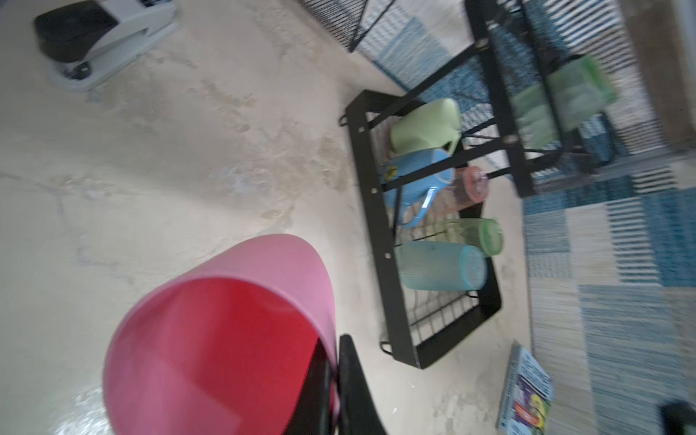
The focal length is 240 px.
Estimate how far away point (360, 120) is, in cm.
40.6
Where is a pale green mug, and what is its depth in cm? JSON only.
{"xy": [431, 125], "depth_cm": 41.9}
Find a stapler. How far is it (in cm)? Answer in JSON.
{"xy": [92, 37], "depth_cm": 22.9}
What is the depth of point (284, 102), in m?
0.386
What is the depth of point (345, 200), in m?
0.412
